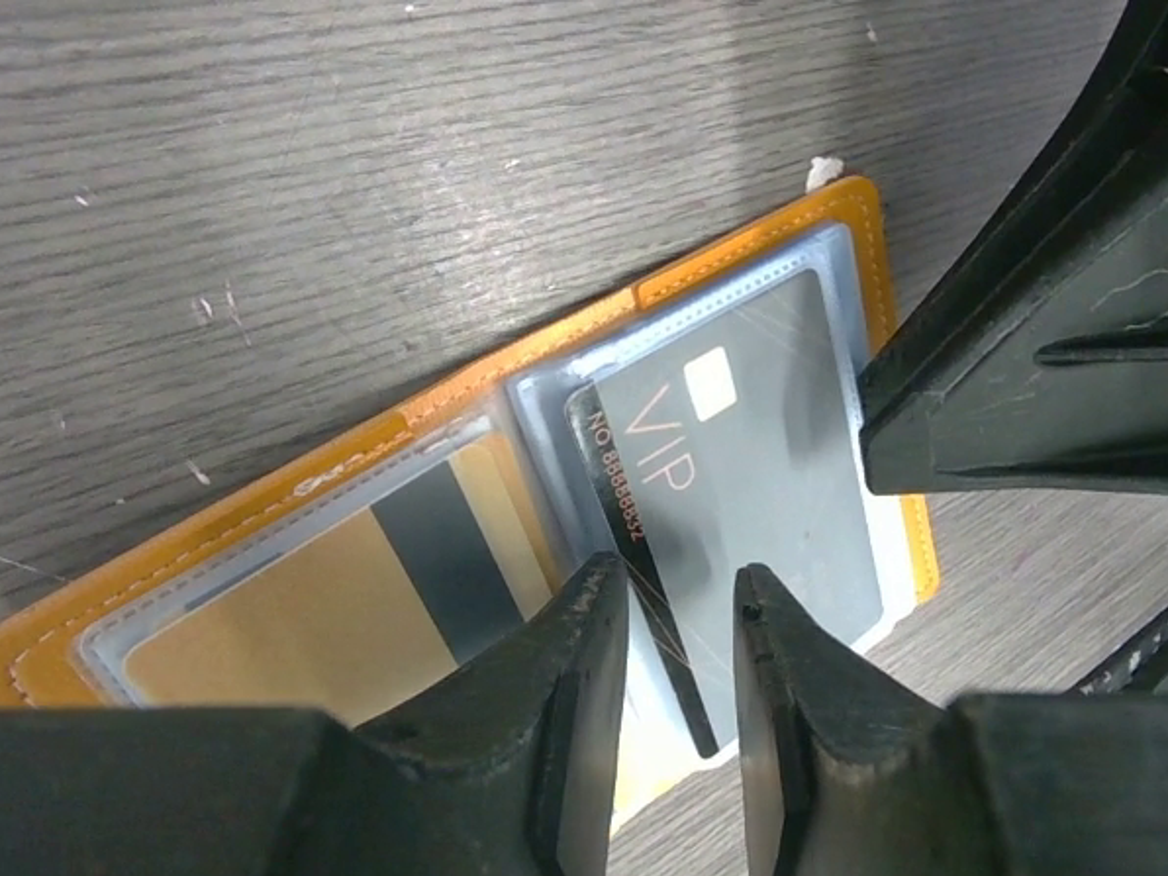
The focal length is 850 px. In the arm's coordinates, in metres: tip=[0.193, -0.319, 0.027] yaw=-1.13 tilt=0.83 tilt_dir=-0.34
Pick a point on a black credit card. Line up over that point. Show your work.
Black credit card: at (716, 436)
Where the gripper would land: (665, 571)
Offset right in the image ≈ 0.010 m
Offset up in the image ≈ 0.024 m
Image right, in the arm's axes = (cos(yaw), sin(yaw)) = (cos(-1.13), sin(-1.13)) = (0.427, -0.904)
Image up, in the arm's axes = (-sin(yaw), cos(yaw)) = (0.904, 0.427)
Move = offset right × image right + offset up × image up = 0.010 × (0.427, -0.904) + 0.024 × (0.904, 0.427) = (0.026, 0.001) m
New position = tip + move = (0.193, -0.319) + (0.026, 0.001) = (0.219, -0.318) m
Length of the move = √(0.026² + 0.001²) = 0.026 m
Lined up before moving (within 0.02 m)? 0.026 ≥ 0.02, so no
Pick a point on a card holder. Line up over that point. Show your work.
Card holder: at (283, 602)
Where the gripper would land: (665, 571)
Offset right in the image ≈ -0.062 m
Offset up in the image ≈ 0.013 m (measured in the arm's xy plane; from this camera angle, the point appears below the landing spot)
Image right, in the arm's axes = (cos(yaw), sin(yaw)) = (cos(-1.13), sin(-1.13)) = (0.427, -0.904)
Image up, in the arm's axes = (-sin(yaw), cos(yaw)) = (0.904, 0.427)
Move = offset right × image right + offset up × image up = -0.062 × (0.427, -0.904) + 0.013 × (0.904, 0.427) = (-0.015, 0.062) m
New position = tip + move = (0.193, -0.319) + (-0.015, 0.062) = (0.178, -0.257) m
Length of the move = √((-0.015)² + 0.062²) = 0.064 m
Lined up before moving (within 0.02 m)? 0.064 ≥ 0.02, so no
